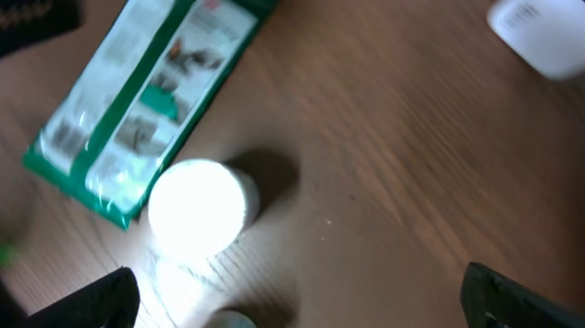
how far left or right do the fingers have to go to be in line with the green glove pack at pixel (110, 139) Left 7.5 in
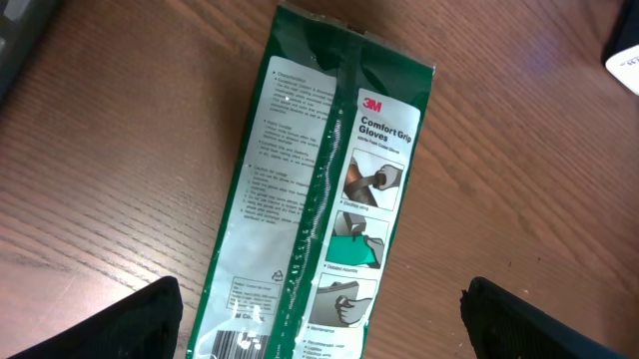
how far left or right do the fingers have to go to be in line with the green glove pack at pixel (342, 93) Right 0.6 in
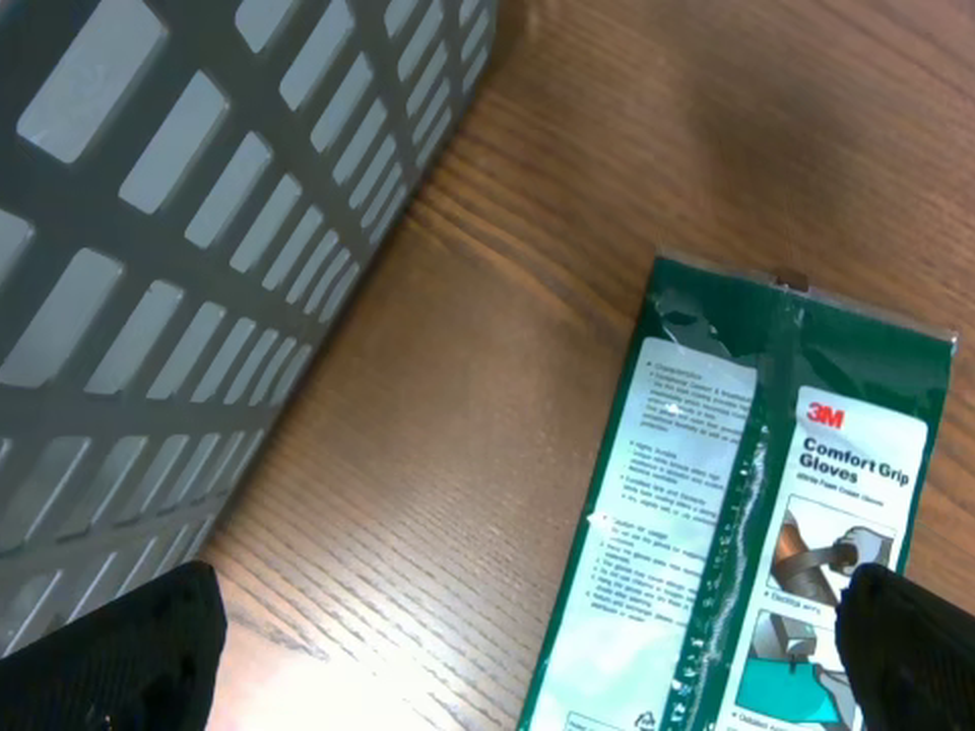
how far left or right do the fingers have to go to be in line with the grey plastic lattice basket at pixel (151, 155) Left 2.7 in
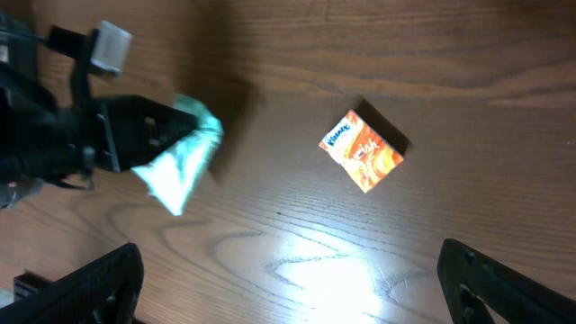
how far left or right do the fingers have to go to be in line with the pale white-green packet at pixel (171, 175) Left 5.5 in
